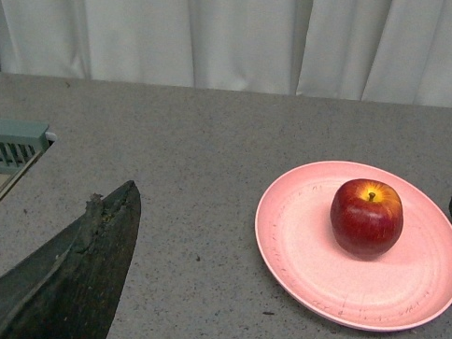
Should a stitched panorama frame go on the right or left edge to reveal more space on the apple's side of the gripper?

Right.

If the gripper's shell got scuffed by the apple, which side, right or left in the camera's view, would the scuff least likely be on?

Left.

